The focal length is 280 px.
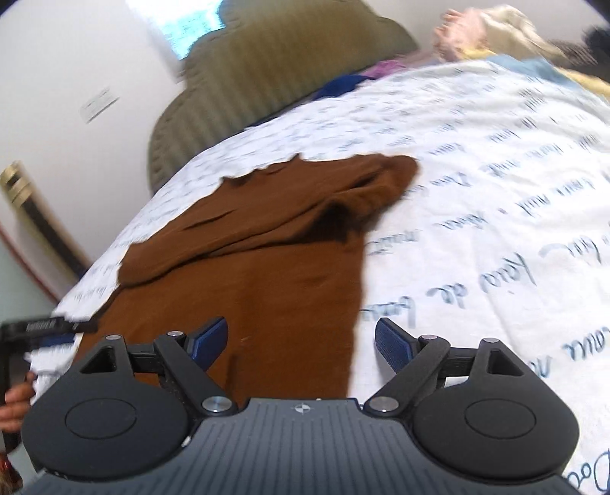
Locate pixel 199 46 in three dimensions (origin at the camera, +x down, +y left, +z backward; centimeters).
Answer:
(-95.9, 46.4, -98.3)

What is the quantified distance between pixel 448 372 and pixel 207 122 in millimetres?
1317

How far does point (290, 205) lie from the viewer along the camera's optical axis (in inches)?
12.48

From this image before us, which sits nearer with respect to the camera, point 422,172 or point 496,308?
point 496,308

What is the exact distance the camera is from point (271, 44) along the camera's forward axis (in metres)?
1.142

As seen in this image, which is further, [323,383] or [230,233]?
[230,233]

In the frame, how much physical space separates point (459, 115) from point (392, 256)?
27.7 centimetres

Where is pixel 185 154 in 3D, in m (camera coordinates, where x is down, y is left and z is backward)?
(-0.445, 0.513, -1.130)

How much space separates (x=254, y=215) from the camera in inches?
13.34

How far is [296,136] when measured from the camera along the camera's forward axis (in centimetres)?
56.8

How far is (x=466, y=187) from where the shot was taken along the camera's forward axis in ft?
0.728

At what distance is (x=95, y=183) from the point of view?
0.979 m

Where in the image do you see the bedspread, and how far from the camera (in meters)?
[496,229], 0.173 meters

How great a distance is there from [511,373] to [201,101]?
4.443 ft

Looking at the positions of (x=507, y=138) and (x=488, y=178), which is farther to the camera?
(x=507, y=138)

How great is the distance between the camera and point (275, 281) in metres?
0.236

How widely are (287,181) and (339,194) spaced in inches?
7.40

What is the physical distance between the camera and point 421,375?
0.068 m
